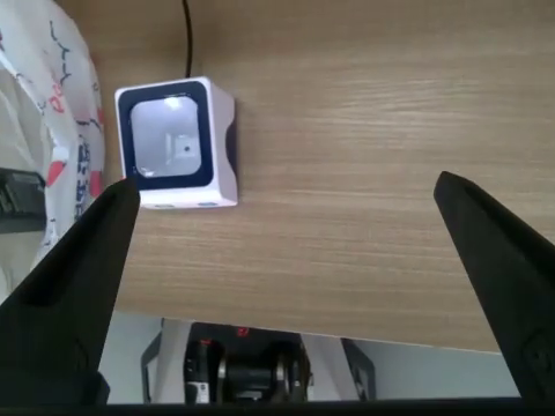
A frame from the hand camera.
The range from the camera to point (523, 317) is 8 centimetres.
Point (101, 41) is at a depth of 41 centimetres.
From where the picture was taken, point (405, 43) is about 35 centimetres away.
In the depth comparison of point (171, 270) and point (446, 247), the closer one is point (446, 247).
